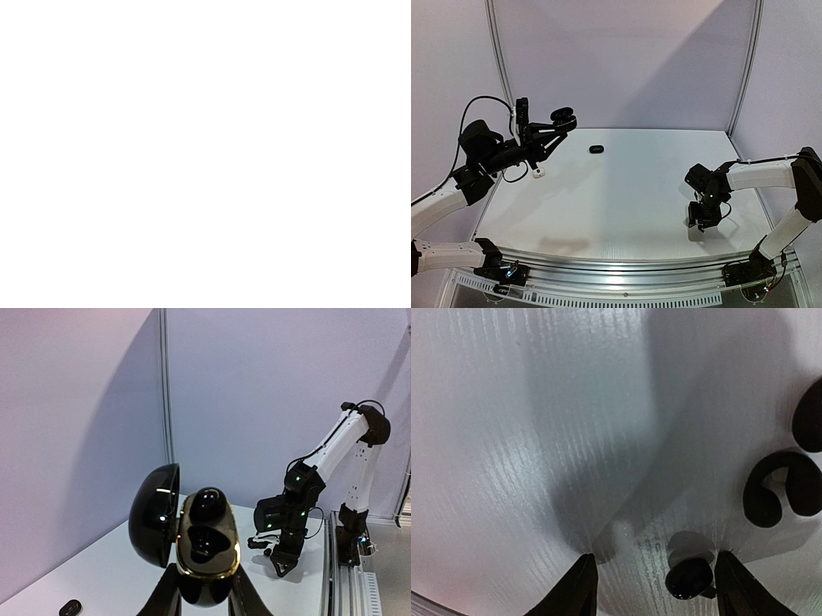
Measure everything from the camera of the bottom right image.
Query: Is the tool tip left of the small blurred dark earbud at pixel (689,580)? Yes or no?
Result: Yes
